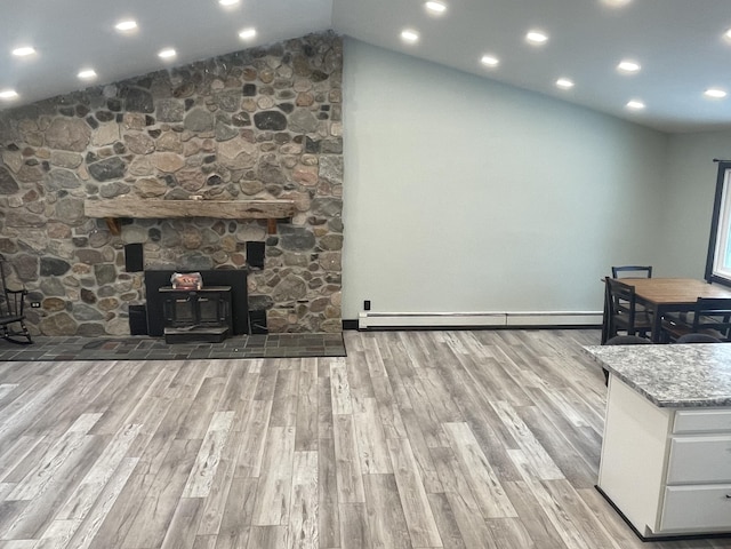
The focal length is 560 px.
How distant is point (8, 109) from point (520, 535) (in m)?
5.77

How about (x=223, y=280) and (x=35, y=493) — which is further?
(x=223, y=280)

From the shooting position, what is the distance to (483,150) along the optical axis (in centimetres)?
608

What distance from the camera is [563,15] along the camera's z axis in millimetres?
3348

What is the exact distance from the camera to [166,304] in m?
5.78

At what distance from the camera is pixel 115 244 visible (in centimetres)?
579

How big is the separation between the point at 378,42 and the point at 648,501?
4596mm

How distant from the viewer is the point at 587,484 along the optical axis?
337 cm

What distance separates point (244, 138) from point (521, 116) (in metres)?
2.94

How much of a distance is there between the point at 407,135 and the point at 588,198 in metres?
2.17

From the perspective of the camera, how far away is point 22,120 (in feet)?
17.9

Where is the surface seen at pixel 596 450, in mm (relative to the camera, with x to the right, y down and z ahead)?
(1554, 1178, 3773)

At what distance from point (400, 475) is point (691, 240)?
443cm

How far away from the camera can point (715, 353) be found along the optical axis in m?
3.21

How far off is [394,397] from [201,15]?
129 inches

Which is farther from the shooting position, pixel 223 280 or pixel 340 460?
pixel 223 280

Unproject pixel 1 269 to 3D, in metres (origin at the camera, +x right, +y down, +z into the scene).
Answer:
(-3.67, -0.05, 5.67)

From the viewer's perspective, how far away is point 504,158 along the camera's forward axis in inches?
241

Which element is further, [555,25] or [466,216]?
[466,216]

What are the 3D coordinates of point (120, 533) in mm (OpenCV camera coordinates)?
(-1252, 1322, 2869)

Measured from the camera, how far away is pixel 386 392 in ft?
15.2
